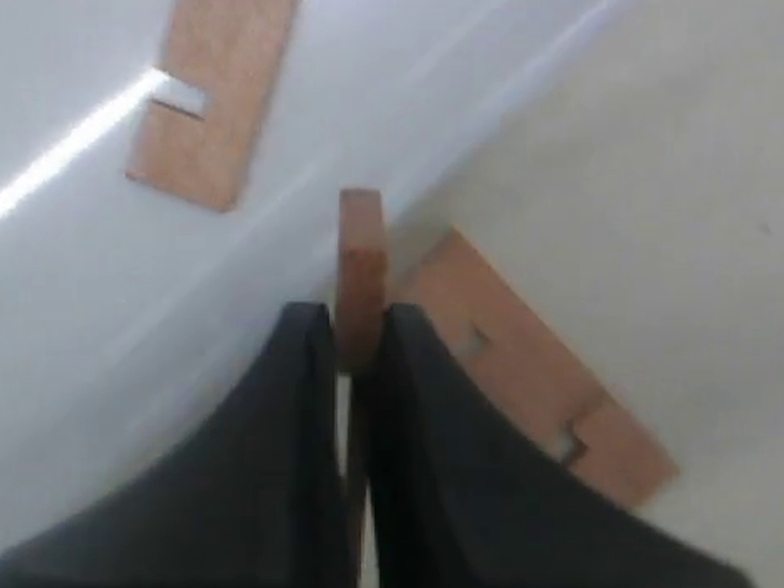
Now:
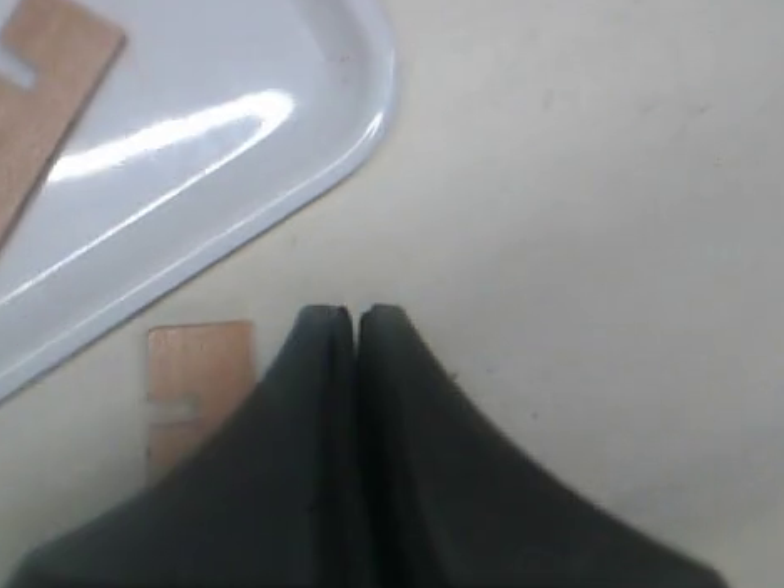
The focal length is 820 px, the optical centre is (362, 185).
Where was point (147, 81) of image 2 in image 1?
out of view
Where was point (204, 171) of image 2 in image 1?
[447, 33]
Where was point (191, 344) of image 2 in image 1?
[463, 223]
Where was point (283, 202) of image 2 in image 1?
[542, 54]
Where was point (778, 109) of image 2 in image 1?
out of view
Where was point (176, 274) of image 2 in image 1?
[437, 153]
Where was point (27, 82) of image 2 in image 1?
out of view
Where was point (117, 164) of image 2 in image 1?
[352, 43]
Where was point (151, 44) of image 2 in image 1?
out of view
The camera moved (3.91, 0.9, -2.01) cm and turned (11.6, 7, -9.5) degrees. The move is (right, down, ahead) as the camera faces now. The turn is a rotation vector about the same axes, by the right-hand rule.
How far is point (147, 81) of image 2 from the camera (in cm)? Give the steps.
Same point in image 1: out of view, so can't triangulate
Estimated depth ≈ 21.0 cm
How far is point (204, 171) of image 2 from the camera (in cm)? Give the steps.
Same point in image 1: (447, 33)
Lens distortion: small
Corrected for the turn = (447, 33) rotated by (-11.6, -7, 9.5) degrees = (356, 208)
Shift in x = 356 − 204 = 152 px
Pixels from centre = 356 − 362 = -6 px
Depth = (focal length × move right − pixels from centre × move ahead) / shift = (820 × 3.91 − (-6) × (-2.01)) / 152 = (3206.2 − 12.06) / 152 = 3194.14 / 152 = 21.0 cm
